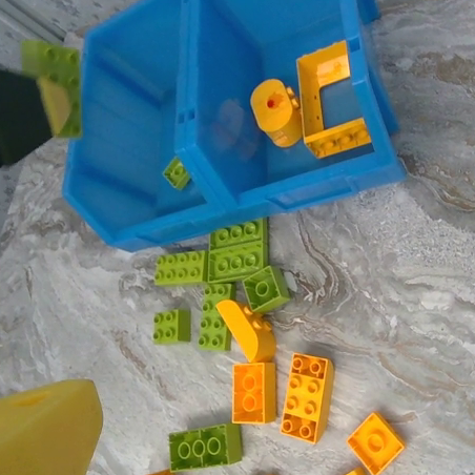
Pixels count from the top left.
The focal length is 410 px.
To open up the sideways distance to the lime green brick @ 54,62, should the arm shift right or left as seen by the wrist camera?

Right.

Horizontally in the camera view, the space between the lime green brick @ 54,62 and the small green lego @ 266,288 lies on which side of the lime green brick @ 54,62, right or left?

Right.

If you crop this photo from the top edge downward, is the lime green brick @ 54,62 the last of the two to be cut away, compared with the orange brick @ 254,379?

No.

